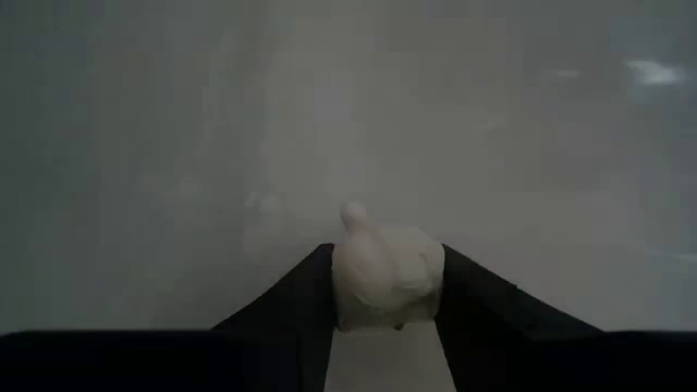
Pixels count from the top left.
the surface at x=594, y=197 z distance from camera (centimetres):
14.1
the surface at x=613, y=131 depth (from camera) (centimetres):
14.9
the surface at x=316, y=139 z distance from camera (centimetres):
13.0
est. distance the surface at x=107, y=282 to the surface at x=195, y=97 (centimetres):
6.7
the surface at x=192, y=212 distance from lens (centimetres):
11.2
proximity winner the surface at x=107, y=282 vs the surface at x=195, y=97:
surface at x=107, y=282
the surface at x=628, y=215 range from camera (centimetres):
14.2
